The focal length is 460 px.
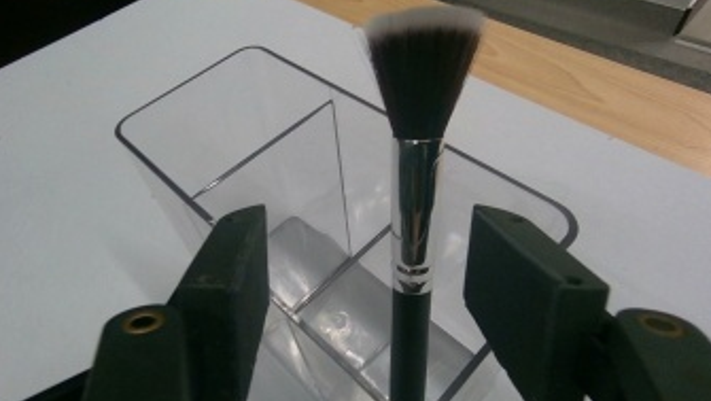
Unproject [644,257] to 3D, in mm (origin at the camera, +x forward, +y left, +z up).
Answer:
(217, -131, -26)

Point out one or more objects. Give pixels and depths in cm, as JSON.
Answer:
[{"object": "organizer", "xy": [194, 160], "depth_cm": 17.4}, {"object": "brush", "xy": [414, 234], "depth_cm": 11.6}]

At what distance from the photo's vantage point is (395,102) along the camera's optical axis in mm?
96

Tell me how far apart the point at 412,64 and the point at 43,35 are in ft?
2.09

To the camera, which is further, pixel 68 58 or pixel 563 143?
pixel 68 58

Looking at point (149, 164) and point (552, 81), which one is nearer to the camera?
point (149, 164)

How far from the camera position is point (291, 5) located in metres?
0.40

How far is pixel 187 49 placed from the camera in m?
0.36

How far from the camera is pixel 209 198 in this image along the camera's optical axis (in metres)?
0.13

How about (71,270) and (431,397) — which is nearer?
(431,397)

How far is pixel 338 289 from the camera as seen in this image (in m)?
0.21

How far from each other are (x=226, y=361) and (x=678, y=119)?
1.089ft

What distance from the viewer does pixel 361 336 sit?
7.75 inches

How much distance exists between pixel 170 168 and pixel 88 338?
0.342 feet

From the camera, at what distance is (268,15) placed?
0.39m

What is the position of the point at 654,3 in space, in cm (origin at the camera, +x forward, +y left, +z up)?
(147.4, -89.9, 59.4)

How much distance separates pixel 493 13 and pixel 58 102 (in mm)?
1569

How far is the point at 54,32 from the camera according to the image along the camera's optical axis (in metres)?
0.56
